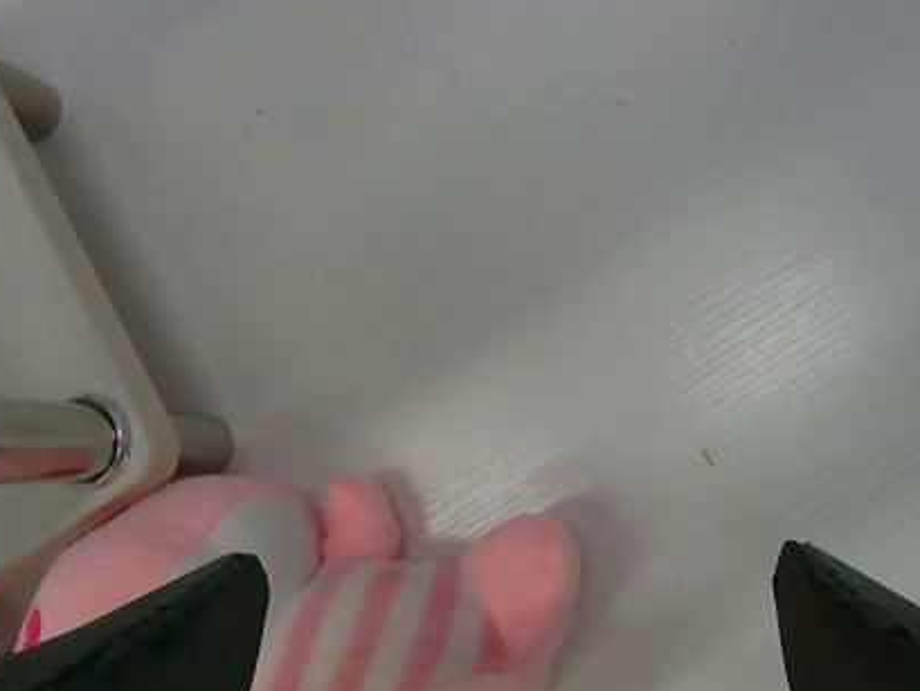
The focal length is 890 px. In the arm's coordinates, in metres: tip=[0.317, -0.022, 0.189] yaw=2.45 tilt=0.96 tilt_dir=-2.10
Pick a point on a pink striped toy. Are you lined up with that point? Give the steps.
Pink striped toy: pixel (388, 674)
Spot straight below the gripper: (643, 538)
Gap right in the picture: about -0.067 m
Gap up in the picture: about -0.037 m
Picture right, in the arm's axes = (cos(yaw), sin(yaw)) = (cos(2.45), sin(2.45)) = (-0.770, 0.638)
Picture up, in the arm's axes = (-sin(yaw), cos(yaw)) = (-0.638, -0.770)
Move = gap right * picture right + gap up * picture up = -0.067 * (-0.770, 0.638) + (-0.037) * (-0.638, -0.770) = (0.075, -0.014) m
Goal = tip + move = (0.317, -0.022) + (0.075, -0.014) = (0.392, -0.036) m
Length of the move = sqrt(0.075^2 + (-0.014)^2) = 0.076 m
Lined up (within 0.02 m)? 0.076 >= 0.02, so no
